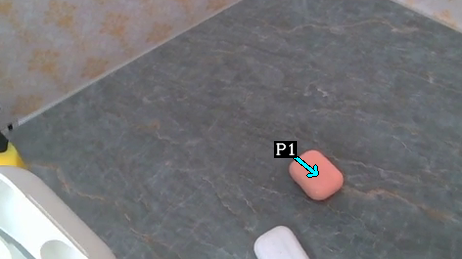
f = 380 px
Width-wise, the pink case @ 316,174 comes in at 5.9 cm.
